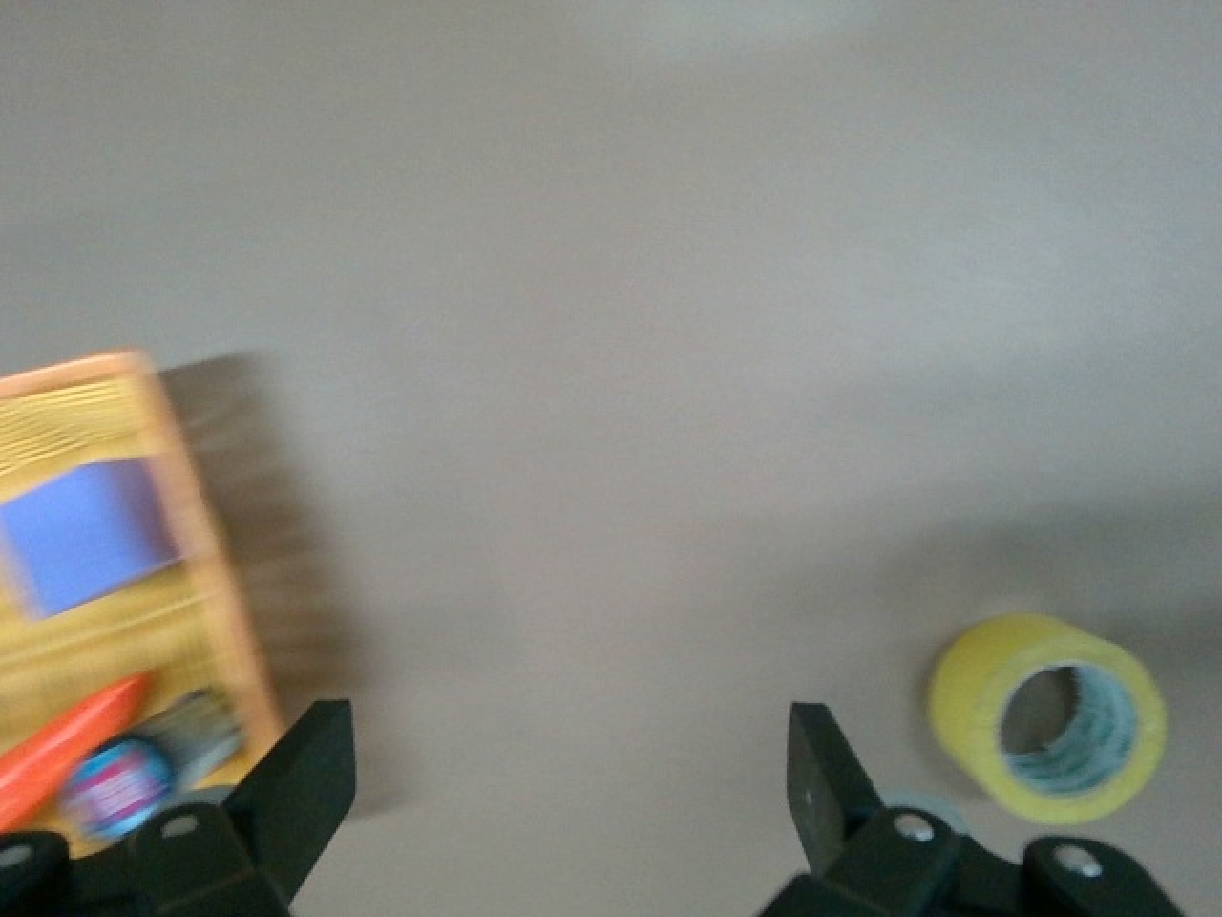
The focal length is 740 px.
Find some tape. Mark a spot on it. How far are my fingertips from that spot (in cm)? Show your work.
Where the fingertips would meet: pixel (570, 746), depth ≈ 16.4 cm
Tape: pixel (1096, 765), depth ≈ 41.6 cm
Forward = object depth - fingertip depth = 41.6 - 16.4 = 25.2 cm
Right of the fingertips ≈ 28.3 cm
Down from the fingertips ≈ 10.7 cm
Total distance = sqrt(forward^2 + right^2 + down^2) = sqrt(25.2^2 + 28.3^2 + 10.7^2) = 39.4 cm
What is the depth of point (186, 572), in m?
0.425
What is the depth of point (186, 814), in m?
0.106
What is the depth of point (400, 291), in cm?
42.8
